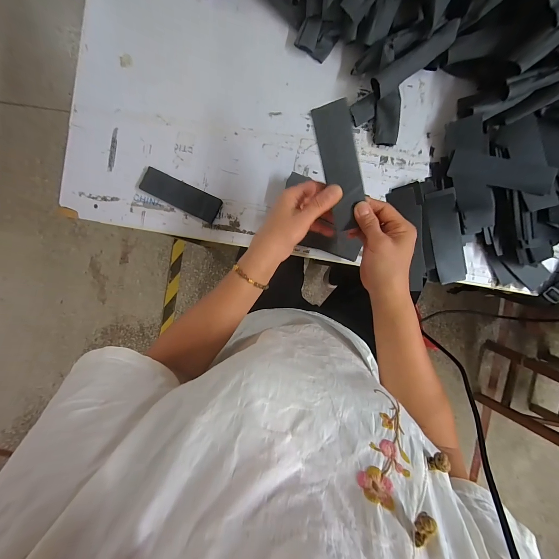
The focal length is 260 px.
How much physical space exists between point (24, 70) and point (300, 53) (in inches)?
66.90

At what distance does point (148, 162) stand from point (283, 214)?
326mm

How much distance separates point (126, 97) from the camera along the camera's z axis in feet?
1.562

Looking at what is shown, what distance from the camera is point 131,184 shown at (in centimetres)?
48.1

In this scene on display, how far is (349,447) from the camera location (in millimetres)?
207

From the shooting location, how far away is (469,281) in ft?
1.511

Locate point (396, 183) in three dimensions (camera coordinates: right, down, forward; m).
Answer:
(0.208, -0.171, 0.460)

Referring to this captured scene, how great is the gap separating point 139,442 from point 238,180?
41.4 cm

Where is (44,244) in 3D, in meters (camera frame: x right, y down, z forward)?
(-1.200, -0.178, 1.318)

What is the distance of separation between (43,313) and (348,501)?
166.4cm

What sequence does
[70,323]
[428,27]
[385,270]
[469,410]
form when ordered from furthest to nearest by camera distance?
[70,323] → [469,410] → [428,27] → [385,270]

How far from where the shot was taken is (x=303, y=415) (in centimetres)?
21.7

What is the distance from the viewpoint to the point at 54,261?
1.320m

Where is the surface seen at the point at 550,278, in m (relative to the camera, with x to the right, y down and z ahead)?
(0.474, -0.002, 0.451)

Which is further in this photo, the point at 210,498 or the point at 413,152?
the point at 413,152

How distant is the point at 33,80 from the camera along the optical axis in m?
1.315

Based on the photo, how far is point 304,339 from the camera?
33.3 centimetres

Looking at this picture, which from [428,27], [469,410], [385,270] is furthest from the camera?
[469,410]

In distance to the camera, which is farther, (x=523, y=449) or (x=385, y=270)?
(x=523, y=449)

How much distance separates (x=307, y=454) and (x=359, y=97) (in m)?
0.541

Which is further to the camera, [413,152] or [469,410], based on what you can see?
[469,410]

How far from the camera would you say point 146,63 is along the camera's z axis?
476 mm

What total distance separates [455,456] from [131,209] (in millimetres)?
636
